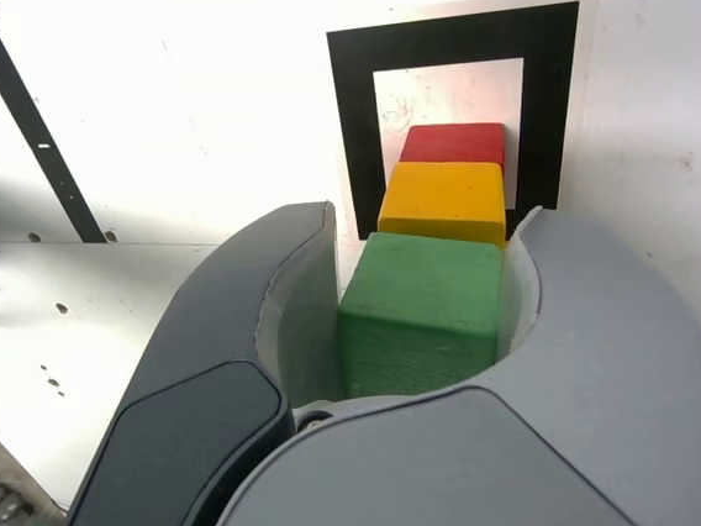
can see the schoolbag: N
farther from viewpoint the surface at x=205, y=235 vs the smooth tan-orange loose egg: not visible
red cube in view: Y
